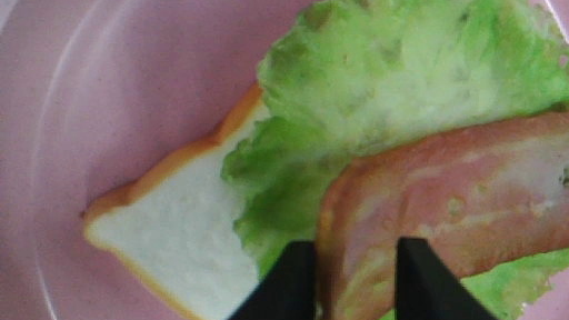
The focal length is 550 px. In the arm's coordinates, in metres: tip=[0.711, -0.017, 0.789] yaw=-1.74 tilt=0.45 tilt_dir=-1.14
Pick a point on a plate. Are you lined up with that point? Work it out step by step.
Plate: pixel (145, 13)
Spot straight below the gripper: (351, 277)
Error right in the picture ≈ -0.039 m
Error up in the picture ≈ 0.058 m
Picture right, in the arm's axes = (cos(yaw), sin(yaw)) = (cos(-1.74), sin(-1.74)) = (-0.168, -0.986)
Picture up, in the arm's axes = (-sin(yaw), cos(yaw)) = (0.986, -0.168)
Move = error right * picture right + error up * picture up = -0.039 * (-0.168, -0.986) + 0.058 * (0.986, -0.168) = (0.064, 0.029) m
New position = tip + move = (0.711, -0.017) + (0.064, 0.029) = (0.775, 0.012) m
Length of the move = sqrt(0.064^2 + 0.029^2) = 0.070 m
Lined up (within 0.02 m)? 0.070 >= 0.02, so no
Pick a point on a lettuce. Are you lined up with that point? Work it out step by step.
Lettuce: pixel (406, 59)
Spot straight below the gripper: (351, 277)
Error right in the picture ≈ 0.026 m
Error up in the picture ≈ 0.049 m
Picture right, in the arm's axes = (cos(yaw), sin(yaw)) = (cos(-1.74), sin(-1.74)) = (-0.168, -0.986)
Picture up, in the arm's axes = (-sin(yaw), cos(yaw)) = (0.986, -0.168)
Move = error right * picture right + error up * picture up = 0.026 * (-0.168, -0.986) + 0.049 * (0.986, -0.168) = (0.044, -0.034) m
New position = tip + move = (0.711, -0.017) + (0.044, -0.034) = (0.755, -0.051) m
Length of the move = sqrt(0.044^2 + (-0.034)^2) = 0.056 m
Lined up (within 0.02 m)? 0.056 >= 0.02, so no
